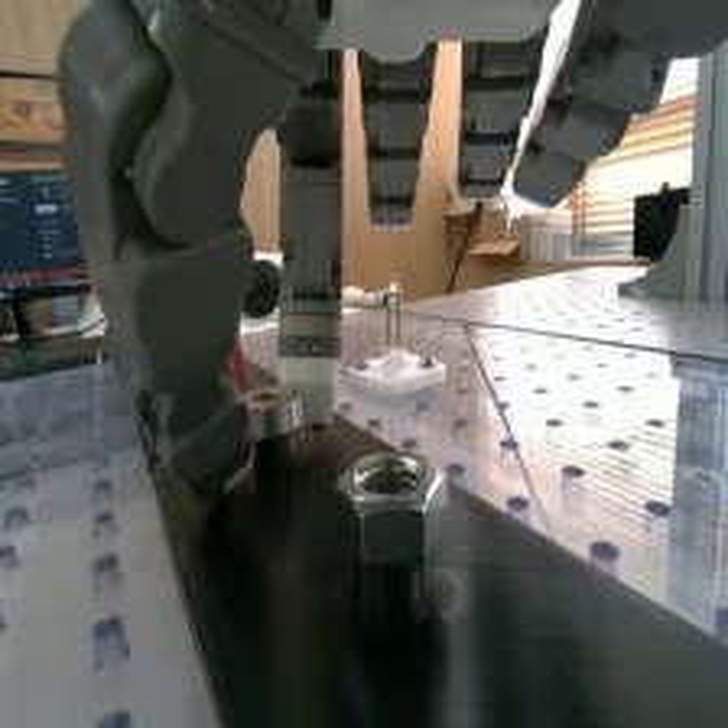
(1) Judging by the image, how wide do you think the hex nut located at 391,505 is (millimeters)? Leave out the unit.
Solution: 19
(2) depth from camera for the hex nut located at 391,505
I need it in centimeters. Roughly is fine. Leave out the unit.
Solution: 8
